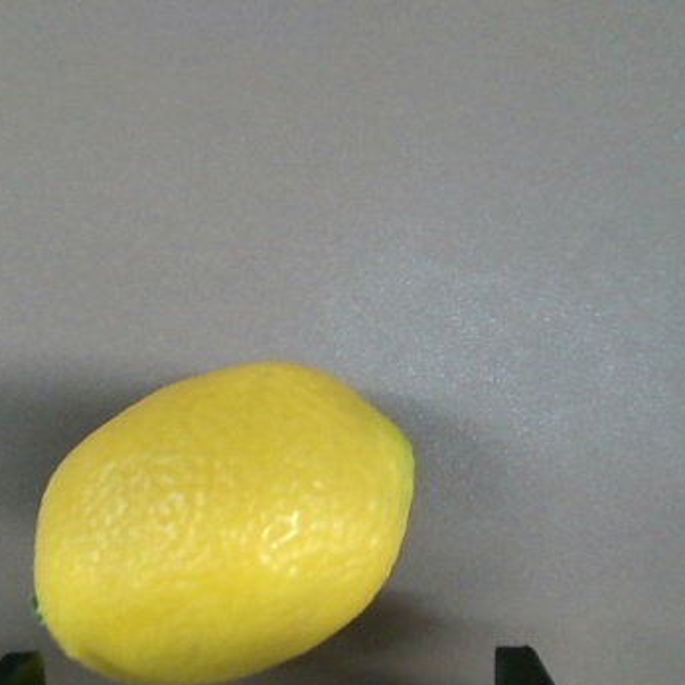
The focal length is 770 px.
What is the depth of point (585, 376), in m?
0.184
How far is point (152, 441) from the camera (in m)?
0.142
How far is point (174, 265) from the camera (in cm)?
18.5
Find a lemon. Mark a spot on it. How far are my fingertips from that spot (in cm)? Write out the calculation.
Where the fingertips would meet: at (272, 660), depth ≈ 16.4 cm
Lemon: at (224, 526), depth ≈ 13.4 cm
Ahead = object depth - fingertip depth = 13.4 - 16.4 = -3.0 cm
Right of the fingertips ≈ -0.6 cm
Down from the fingertips ≈ -3.5 cm
Straight-line distance = √(ahead² + right² + down²) = √((-3.0)² + (-0.6)² + (-3.5)²) = 4.6 cm
